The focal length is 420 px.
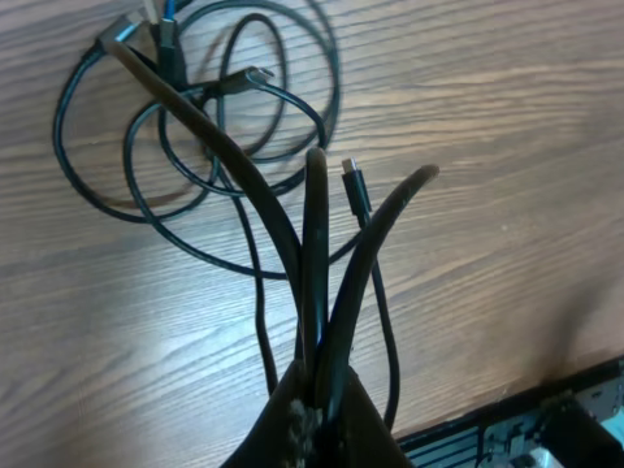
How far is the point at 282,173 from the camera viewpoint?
1.034 ft

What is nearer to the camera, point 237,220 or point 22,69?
point 22,69

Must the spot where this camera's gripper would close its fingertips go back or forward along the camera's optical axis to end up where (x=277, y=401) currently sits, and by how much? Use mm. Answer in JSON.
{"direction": "back", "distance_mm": 22}

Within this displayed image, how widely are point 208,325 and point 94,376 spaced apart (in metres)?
0.095

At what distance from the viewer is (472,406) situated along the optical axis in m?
0.474

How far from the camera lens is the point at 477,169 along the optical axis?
1.177 feet

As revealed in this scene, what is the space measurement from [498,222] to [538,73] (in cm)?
13.2

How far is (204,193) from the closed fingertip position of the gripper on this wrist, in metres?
0.231

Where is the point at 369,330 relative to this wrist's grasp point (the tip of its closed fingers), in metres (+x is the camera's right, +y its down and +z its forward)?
(0.052, 0.056, 0.298)

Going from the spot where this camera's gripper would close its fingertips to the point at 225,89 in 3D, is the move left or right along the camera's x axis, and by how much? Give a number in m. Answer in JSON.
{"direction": "left", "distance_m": 0.059}

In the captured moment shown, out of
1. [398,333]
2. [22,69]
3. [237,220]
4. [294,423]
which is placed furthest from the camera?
[398,333]

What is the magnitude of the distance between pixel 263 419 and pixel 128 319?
0.955ft

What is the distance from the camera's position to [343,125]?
0.314m

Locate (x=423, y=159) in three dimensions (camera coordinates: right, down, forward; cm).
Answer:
(9.1, -6.1, 34.1)

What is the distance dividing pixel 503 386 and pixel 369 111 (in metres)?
0.361

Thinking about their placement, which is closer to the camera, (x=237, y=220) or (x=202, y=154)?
(x=202, y=154)

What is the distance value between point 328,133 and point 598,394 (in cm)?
47.4

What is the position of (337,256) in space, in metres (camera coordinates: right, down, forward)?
(0.021, 0.019, 0.345)

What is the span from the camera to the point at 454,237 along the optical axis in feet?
1.243

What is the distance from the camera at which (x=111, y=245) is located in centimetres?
30.2

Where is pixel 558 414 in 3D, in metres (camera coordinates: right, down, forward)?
(0.277, 0.202, 0.459)

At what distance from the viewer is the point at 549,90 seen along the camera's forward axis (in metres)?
0.349

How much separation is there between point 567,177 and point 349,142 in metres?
0.225

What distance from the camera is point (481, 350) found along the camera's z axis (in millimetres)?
444

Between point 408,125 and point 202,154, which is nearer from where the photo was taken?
point 202,154

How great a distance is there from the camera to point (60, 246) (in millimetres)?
293

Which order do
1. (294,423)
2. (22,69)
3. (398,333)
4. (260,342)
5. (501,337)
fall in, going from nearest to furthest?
(294,423), (22,69), (260,342), (398,333), (501,337)
